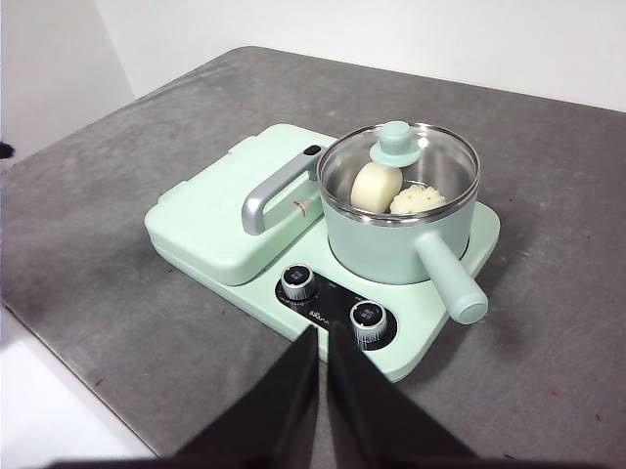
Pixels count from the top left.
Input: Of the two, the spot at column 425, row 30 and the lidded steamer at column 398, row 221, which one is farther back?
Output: spot at column 425, row 30
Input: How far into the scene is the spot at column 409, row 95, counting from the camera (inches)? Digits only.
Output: 32.6
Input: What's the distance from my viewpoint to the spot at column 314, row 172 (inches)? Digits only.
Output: 19.9
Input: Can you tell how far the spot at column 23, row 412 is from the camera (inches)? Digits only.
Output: 17.7
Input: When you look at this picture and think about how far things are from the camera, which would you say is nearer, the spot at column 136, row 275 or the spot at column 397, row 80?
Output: spot at column 136, row 275
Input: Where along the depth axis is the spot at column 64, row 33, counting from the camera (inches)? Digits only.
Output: 53.4
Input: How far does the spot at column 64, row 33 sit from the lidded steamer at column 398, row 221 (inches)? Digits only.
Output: 56.2
